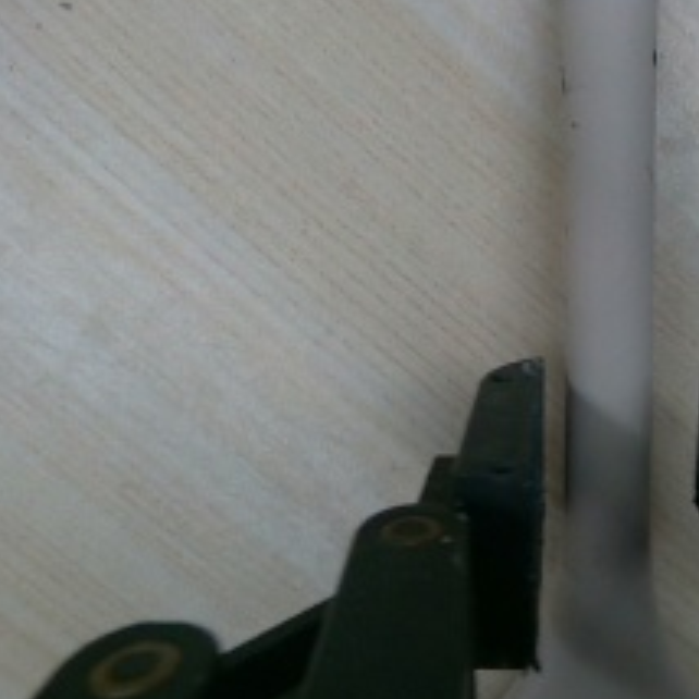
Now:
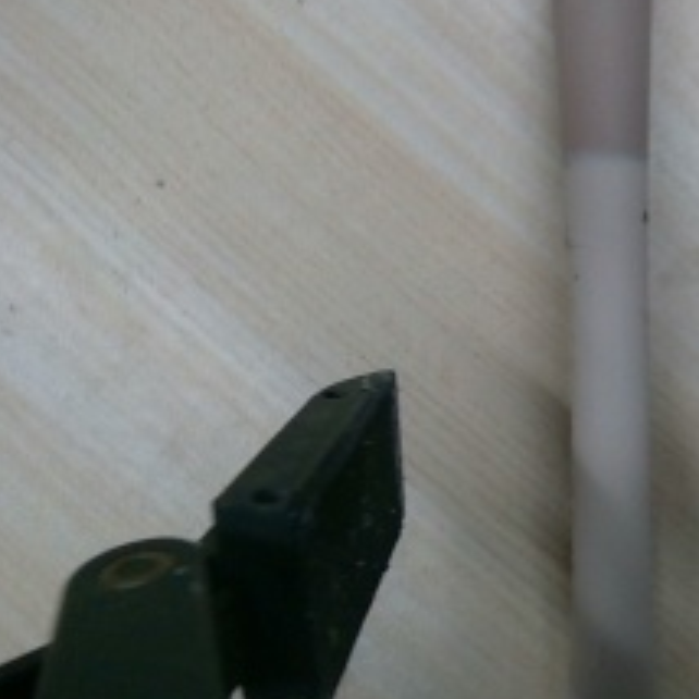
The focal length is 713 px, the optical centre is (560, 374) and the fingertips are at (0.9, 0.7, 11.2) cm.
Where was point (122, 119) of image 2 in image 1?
out of view
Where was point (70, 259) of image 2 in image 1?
out of view
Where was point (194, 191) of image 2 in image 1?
[109, 16]
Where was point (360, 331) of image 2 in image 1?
[317, 195]
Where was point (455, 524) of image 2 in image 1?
[433, 421]
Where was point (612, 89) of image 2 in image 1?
out of view
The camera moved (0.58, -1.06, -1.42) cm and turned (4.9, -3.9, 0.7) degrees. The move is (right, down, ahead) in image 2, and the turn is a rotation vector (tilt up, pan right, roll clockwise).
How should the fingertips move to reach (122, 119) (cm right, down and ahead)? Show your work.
Same point in image 1: out of view, so can't triangulate
Estimated depth ~ 13.0 cm
Right of the camera = (x - centre x) * depth / focal length = (122 - 560) * 13.0 / 713 = -8.0 cm
Down from the camera = (y - centre y) * depth / focal length = (119 - 374) * 13.0 / 713 = -4.6 cm
Offset = (right, down, depth) - fingertips = (-8.0, -4.6, 13.0) - (0.9, 0.7, 11.2) = (-8.9, -5.3, 1.8) cm
Between the fingers? no
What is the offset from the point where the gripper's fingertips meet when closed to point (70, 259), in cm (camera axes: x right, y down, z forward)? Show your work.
Same point in image 1: out of view, so can't triangulate
Estimated depth ~ 13.0 cm
Right of the camera = (x - centre x) * depth / focal length = (70 - 560) * 13.0 / 713 = -8.9 cm
Down from the camera = (y - centre y) * depth / focal length = (259 - 374) * 13.0 / 713 = -2.1 cm
Offset = (right, down, depth) - fingertips = (-8.9, -2.1, 13.0) - (0.9, 0.7, 11.2) = (-9.8, -2.8, 1.8) cm
Between the fingers? no
